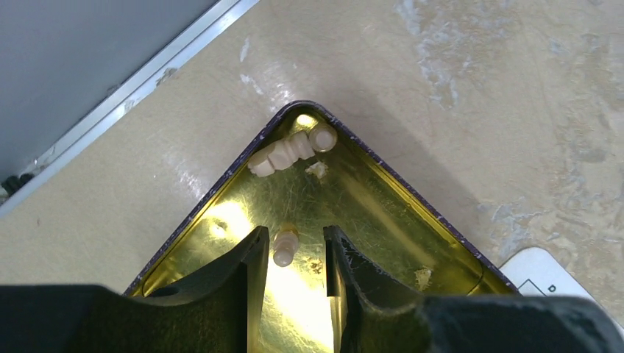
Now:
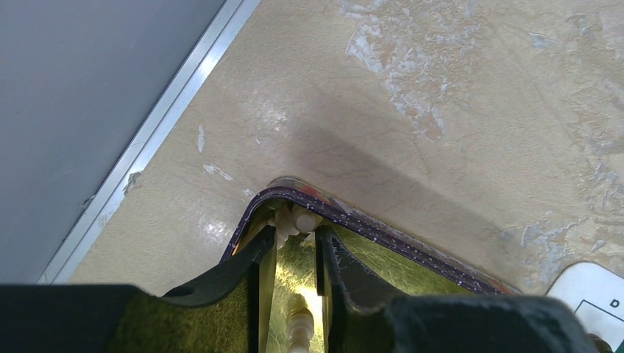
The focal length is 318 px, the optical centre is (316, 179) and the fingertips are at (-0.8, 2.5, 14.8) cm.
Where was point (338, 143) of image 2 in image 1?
[363, 87]
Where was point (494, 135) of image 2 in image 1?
[496, 118]
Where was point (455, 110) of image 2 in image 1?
[469, 87]
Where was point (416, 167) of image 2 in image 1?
[424, 127]
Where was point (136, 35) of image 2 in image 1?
out of view
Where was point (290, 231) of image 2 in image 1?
[303, 150]
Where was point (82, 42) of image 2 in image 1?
out of view
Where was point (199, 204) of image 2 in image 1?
[226, 109]
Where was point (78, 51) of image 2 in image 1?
out of view
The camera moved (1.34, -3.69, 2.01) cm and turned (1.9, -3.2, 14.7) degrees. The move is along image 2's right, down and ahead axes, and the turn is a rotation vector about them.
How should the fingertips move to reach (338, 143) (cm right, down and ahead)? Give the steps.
In image 1: (363, 87)
Lens distortion: small
Without the rotation = (363, 87) rotated by (-1.9, 3.2, -14.7) degrees = (357, 86)
Shift in y = 86 - 143 = -57 px
Pixels from centre = 86 - 179 = -93 px
Depth = (focal length · move down - pixels from centre · move ahead) / shift = (318 · (-3.69) - (-93) · 2.01) / (-57) = (-1173.42 - (-186.93)) / (-57) = -986.49 / (-57) = 17.3 cm
Right of the camera = (x - centre x) · depth / focal length = (338 - 316) · 17.3 / 318 = 1.2 cm
Down from the camera = (y - centre y) · depth / focal length = (143 - 179) · 17.3 / 318 = -2.0 cm
Offset = (right, down, depth) - fingertips = (1.2, -2.0, 17.3) - (-0.8, 2.5, 14.8) = (2.0, -4.5, 2.5) cm
Is that point where the fingertips would close? no
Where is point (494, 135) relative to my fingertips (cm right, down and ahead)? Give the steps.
In image 1: (496, 118)
Lens distortion: small
Without the rotation = (496, 118) rotated by (-1.9, 3.2, -14.7) degrees = (498, 80)
Shift in y = 80 - 135 = -55 px
Pixels from centre = 80 - 179 = -99 px
Depth = (focal length · move down - pixels from centre · move ahead) / shift = (318 · (-3.69) - (-99) · 2.01) / (-55) = (-1173.42 - (-198.99)) / (-55) = -974.43 / (-55) = 17.7 cm
Right of the camera = (x - centre x) · depth / focal length = (494 - 316) · 17.7 / 318 = 9.9 cm
Down from the camera = (y - centre y) · depth / focal length = (135 - 179) · 17.7 / 318 = -2.4 cm
Offset = (right, down, depth) - fingertips = (9.9, -2.4, 17.7) - (-0.8, 2.5, 14.8) = (10.7, -4.9, 2.9) cm
Is that point where the fingertips would close? no
